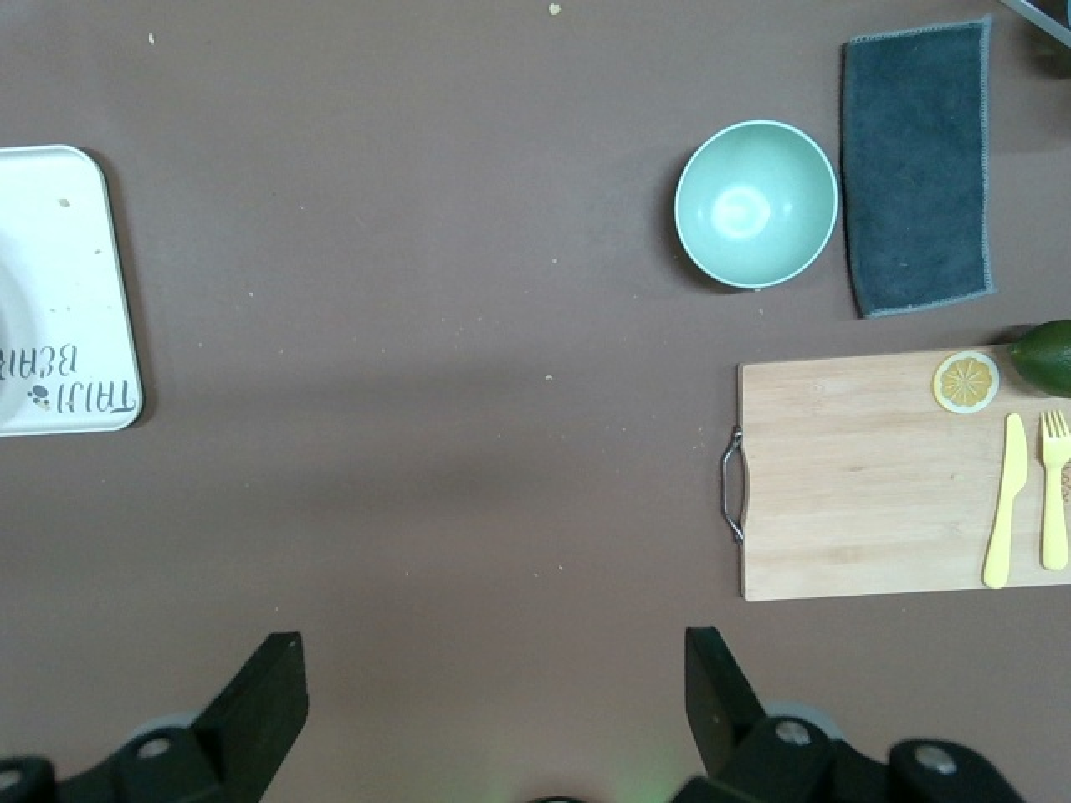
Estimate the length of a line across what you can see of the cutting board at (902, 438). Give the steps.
True span ≈ 23.4 cm
Endpoints: (898, 355), (911, 590)
Span in the image = sqrt((911 - 898)^2 + (590 - 355)^2) = 235 px
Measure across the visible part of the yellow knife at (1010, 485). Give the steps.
True span ≈ 16.8 cm
Endpoints: (994, 588), (1021, 418)
Span in the image = sqrt((1021 - 994)^2 + (588 - 418)^2) = 172 px
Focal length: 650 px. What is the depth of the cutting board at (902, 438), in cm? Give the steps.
Distance = focal length * true span / span in the image = 650 * 23.4 / 235 = 64.7 cm
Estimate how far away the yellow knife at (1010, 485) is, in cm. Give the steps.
Distance = focal length * true span / span in the image = 650 * 16.8 / 172 = 63.5 cm
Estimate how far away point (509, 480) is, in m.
0.636
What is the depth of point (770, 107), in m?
0.566
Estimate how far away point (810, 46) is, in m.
0.555
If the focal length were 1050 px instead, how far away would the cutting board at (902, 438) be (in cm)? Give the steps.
Distance = focal length * true span / span in the image = 1050 * 23.4 / 235 = 104.6 cm
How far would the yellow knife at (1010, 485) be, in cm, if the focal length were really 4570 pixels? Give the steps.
Distance = focal length * true span / span in the image = 4570 * 16.8 / 172 = 446.4 cm
